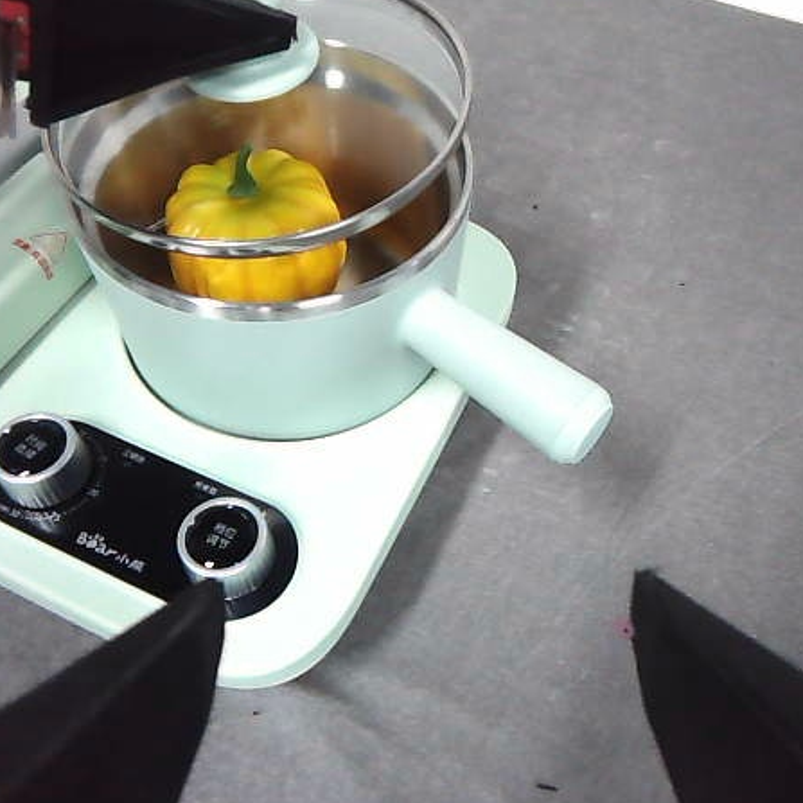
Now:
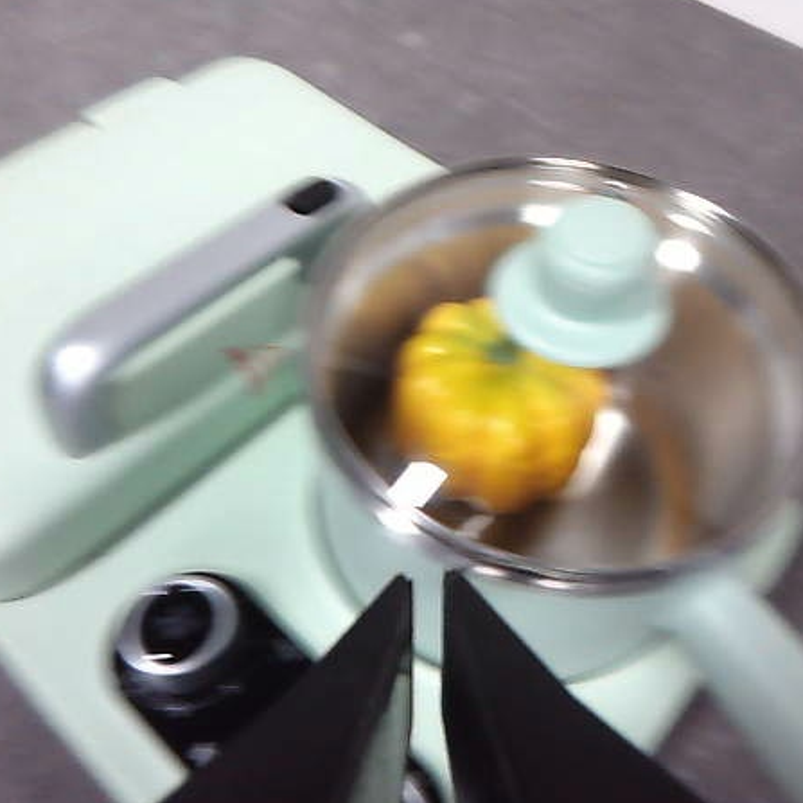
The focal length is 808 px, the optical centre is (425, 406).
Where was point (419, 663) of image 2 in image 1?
[244, 439]
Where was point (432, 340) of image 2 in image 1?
[185, 193]
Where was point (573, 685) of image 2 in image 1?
[367, 423]
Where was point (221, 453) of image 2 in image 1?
[37, 332]
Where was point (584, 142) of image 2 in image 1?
hidden
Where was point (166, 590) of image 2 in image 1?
[12, 427]
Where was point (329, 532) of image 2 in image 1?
[141, 354]
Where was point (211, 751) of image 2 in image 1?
[87, 538]
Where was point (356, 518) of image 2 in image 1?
[148, 308]
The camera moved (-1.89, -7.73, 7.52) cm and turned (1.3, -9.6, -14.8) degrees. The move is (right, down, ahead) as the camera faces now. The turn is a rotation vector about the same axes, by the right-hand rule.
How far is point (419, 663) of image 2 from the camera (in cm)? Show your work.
Match in image 1: (244, 439)
Lens distortion: small
Without the rotation = (244, 439) rotated by (-1.3, 9.6, 14.8) degrees = (376, 427)
Shift in y = 427 − 663 = -236 px
Pixels from centre = 427 − 406 = 21 px
Depth = (focal length × move down − pixels from centre × move ahead) ÷ shift = (808 × (-7.73) − 21 × 7.52) ÷ (-236) = (-6245.84 − 157.92) ÷ (-236) = -6403.76 ÷ (-236) = 27.1 cm
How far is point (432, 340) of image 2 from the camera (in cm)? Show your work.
Match in image 1: (185, 193)
Lens distortion: small
Without the rotation = (185, 193) rotated by (-1.3, 9.6, 14.8) degrees = (383, 183)
Shift in y = 183 − 340 = -157 px
Pixels from centre = 183 − 406 = -223 px
Depth = (focal length × move down − pixels from centre × move ahead) ÷ shift = (808 × (-7.73) − (-223) × 7.52) ÷ (-157) = (-6245.84 − (-1676.96)) ÷ (-157) = -4568.88 ÷ (-157) = 29.1 cm
